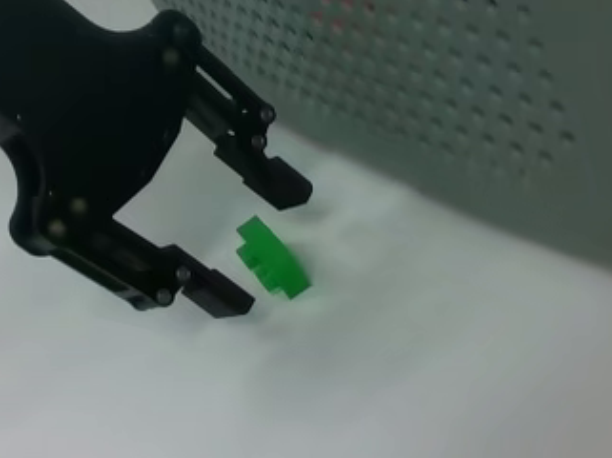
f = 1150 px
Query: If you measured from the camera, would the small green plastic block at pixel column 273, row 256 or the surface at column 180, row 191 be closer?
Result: It looks like the small green plastic block at pixel column 273, row 256 is nearer.
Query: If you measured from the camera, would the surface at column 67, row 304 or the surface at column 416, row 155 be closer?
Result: It looks like the surface at column 416, row 155 is nearer.
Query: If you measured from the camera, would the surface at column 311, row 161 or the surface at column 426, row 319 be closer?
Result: It looks like the surface at column 426, row 319 is nearer.
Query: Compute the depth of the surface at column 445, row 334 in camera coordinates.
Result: 35.7 centimeters or so.
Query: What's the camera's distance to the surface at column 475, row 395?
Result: Approximately 33.6 centimeters.
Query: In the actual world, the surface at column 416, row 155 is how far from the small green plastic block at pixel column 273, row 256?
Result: Close to 6.0 centimeters.
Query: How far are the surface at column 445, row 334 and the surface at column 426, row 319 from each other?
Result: That's roughly 1.0 centimeters.
